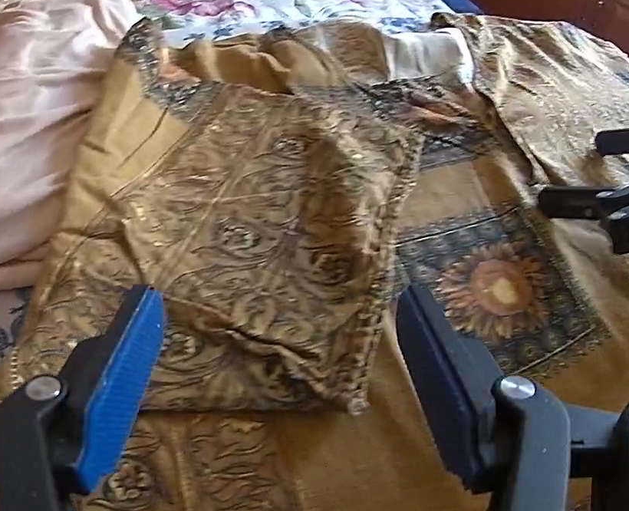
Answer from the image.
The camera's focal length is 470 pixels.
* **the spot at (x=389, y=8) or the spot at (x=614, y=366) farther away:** The spot at (x=389, y=8).
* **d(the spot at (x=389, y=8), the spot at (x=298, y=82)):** 986 mm.
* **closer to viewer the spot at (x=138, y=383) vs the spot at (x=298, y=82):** The spot at (x=138, y=383).
